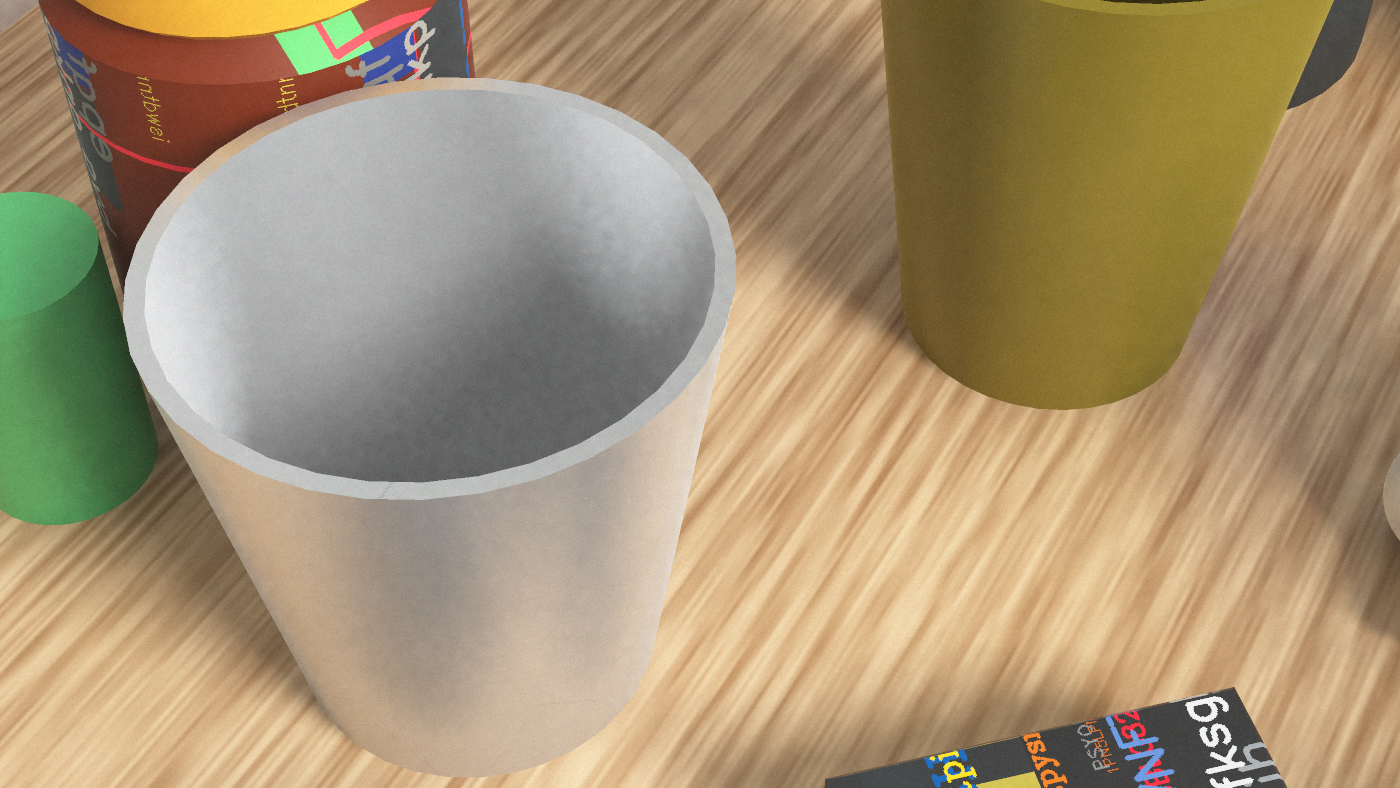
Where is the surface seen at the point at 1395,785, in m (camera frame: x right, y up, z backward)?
(0.115, -0.065, -0.337)

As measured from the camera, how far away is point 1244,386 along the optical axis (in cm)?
39.9

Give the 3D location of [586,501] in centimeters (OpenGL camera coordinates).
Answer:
(-1.5, -1.5, -27.9)

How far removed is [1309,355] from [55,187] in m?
0.26

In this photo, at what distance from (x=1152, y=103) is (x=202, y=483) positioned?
15.9 cm

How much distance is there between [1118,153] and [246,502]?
0.501 feet

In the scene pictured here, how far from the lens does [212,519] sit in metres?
0.38

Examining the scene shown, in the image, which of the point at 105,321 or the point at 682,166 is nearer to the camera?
the point at 682,166

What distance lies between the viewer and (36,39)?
475 millimetres

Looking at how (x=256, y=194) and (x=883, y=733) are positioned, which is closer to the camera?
(x=256, y=194)

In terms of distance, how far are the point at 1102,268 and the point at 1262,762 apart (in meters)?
0.10

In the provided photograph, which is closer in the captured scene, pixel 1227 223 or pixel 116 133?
pixel 116 133

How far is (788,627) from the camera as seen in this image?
1.180 feet

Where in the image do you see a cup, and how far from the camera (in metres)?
(437, 359), 0.356 metres

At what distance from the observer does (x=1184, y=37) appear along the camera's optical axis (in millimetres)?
316

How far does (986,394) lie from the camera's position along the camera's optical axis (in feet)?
1.30

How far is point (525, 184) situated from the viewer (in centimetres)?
33.3

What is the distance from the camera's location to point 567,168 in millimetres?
328
